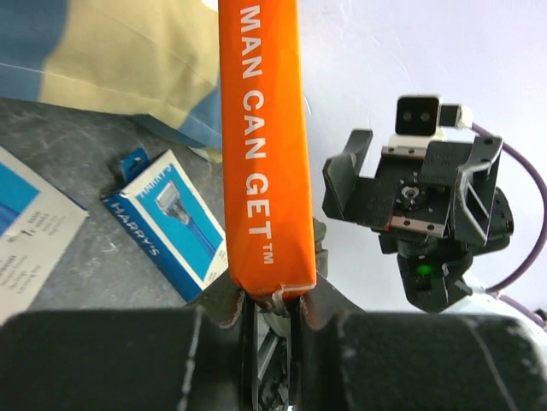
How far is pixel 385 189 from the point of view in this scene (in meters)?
0.32

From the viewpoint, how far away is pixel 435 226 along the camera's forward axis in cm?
29.0

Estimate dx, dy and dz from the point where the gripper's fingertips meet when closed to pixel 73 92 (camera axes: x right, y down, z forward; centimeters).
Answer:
(-14.4, -10.0, 8.7)

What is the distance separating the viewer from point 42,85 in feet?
0.71

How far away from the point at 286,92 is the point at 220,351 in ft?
0.22

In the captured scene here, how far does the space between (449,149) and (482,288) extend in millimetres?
216

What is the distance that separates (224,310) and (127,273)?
324mm

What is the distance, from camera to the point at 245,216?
8.7 centimetres

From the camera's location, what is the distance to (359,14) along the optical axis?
26.62 inches

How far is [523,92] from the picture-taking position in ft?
2.11

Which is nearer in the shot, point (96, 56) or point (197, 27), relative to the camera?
point (96, 56)

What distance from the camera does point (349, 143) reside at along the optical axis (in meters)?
0.33

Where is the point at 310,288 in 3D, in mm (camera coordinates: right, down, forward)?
(9, 22, 90)

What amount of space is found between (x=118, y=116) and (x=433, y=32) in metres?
0.60

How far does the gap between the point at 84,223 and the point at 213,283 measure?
29.4 cm

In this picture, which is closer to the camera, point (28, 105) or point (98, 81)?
point (98, 81)

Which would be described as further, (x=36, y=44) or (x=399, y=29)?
(x=399, y=29)

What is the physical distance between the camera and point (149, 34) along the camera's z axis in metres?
0.26

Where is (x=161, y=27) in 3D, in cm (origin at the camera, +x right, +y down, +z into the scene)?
(-9.5, -14.6, 27.2)

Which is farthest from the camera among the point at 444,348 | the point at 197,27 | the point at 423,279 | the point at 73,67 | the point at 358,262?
the point at 358,262

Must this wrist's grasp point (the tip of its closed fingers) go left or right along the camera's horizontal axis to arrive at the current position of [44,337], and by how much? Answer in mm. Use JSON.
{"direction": "left", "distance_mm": 21}

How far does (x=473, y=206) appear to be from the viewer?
0.25 m

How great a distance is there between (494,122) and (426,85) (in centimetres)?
15.5

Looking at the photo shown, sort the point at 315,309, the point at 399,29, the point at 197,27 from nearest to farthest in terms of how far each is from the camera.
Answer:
the point at 315,309
the point at 197,27
the point at 399,29

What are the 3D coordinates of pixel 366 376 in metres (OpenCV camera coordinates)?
(0.009, 0.016, 0.032)

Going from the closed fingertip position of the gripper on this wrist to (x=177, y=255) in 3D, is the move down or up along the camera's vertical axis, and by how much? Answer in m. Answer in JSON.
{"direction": "down", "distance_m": 0.038}

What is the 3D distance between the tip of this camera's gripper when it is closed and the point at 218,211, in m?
0.43
